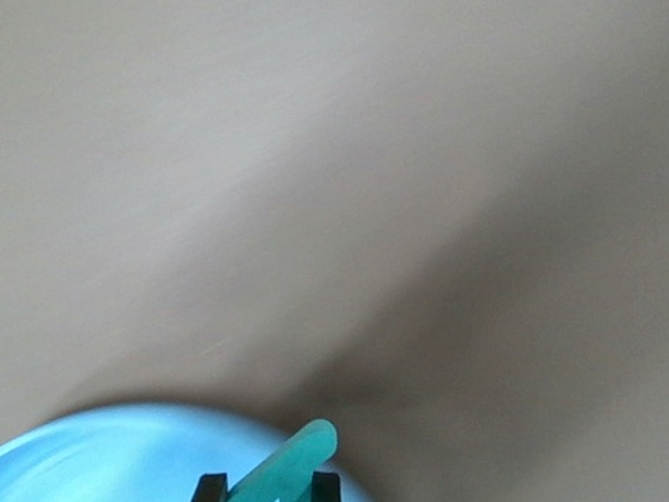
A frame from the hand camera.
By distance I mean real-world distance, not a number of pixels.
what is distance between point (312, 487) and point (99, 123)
14.8 cm
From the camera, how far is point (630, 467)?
23.3 cm
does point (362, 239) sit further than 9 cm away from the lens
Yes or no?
yes
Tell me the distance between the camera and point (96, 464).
21.7 cm
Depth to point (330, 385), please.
22.6 cm
